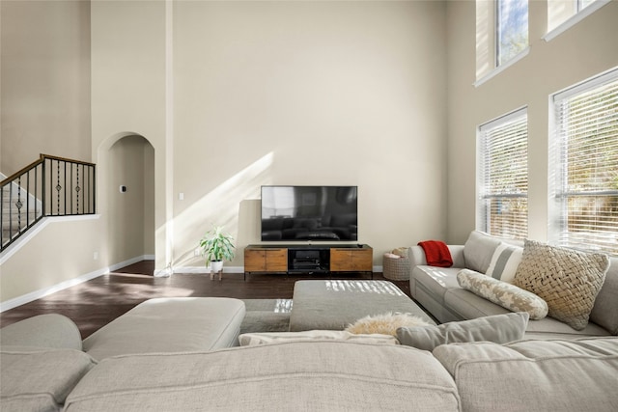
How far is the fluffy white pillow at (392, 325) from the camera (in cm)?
105.8
